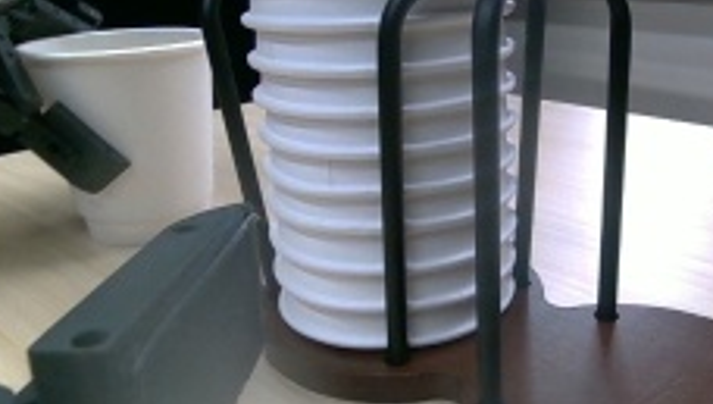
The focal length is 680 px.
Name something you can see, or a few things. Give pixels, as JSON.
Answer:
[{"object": "wire holder", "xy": [511, 151]}]

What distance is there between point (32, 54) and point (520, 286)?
0.232 metres

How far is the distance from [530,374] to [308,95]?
106 millimetres

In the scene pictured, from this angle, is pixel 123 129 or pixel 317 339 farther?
pixel 123 129

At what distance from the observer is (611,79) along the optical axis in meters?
0.202

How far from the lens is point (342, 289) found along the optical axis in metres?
0.218

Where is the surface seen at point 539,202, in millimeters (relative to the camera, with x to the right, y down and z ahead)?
(100, 0, 360)

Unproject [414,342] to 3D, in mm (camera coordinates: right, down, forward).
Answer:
(19, 45, 219)

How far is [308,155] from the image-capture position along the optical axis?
20.3 centimetres

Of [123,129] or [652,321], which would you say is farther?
[123,129]

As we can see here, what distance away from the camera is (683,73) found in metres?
1.423

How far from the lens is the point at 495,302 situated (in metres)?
0.178

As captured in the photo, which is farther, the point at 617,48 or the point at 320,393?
the point at 320,393

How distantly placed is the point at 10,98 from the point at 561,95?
1.509m

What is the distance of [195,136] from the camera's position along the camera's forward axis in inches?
13.72

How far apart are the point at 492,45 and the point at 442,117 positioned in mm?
42

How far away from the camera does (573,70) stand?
5.286ft

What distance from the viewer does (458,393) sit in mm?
208
